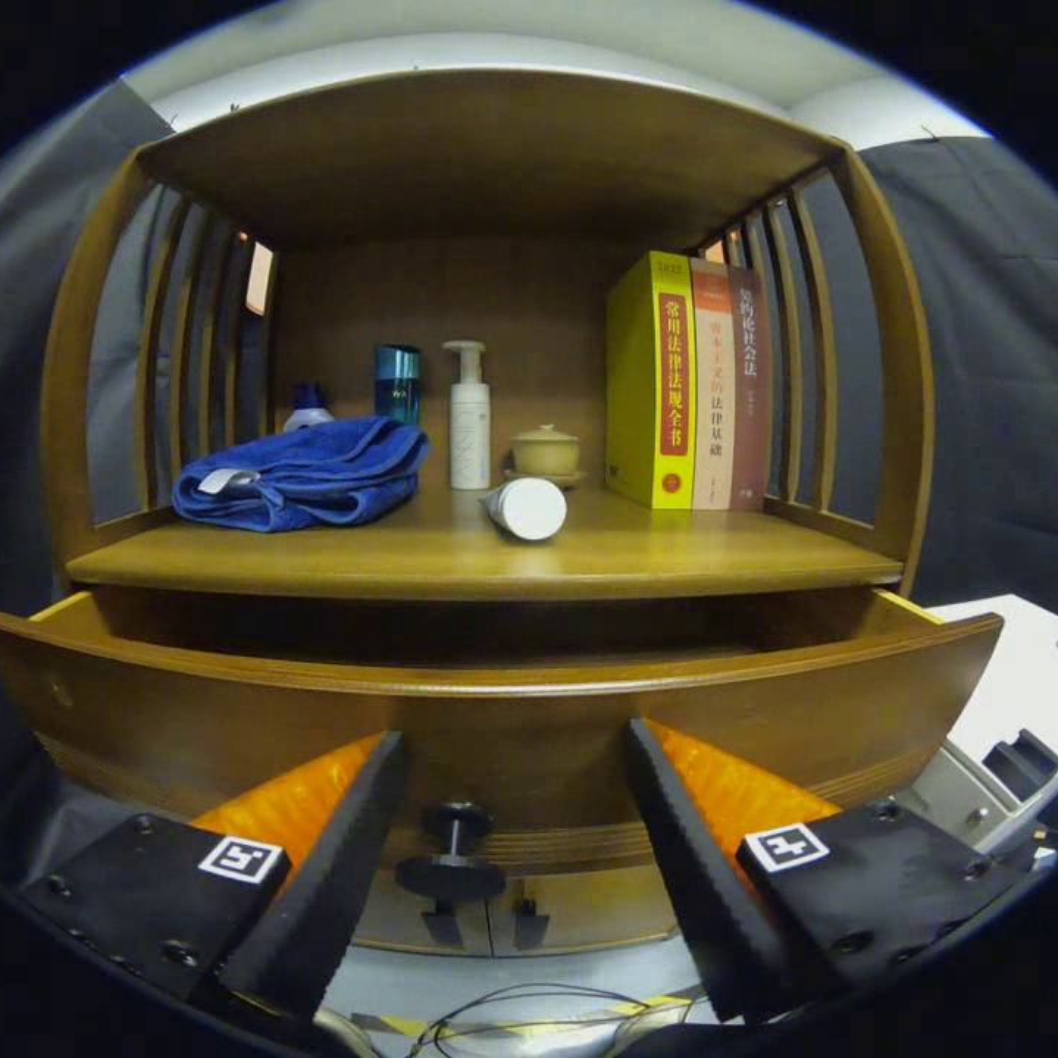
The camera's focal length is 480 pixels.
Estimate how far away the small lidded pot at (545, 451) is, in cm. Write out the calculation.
Actual span ≈ 7.6 cm
Edge pixels: (510, 444), (580, 462)
Apparent span = √((580 − 510)² + (462 − 444)²) = 72 px
Distance from the camera = focal length × actual span / apparent span = 480 × 7.6 / 72 = 50.7 cm
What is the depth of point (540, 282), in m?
0.500
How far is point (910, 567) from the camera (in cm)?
22.9
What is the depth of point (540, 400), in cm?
54.3
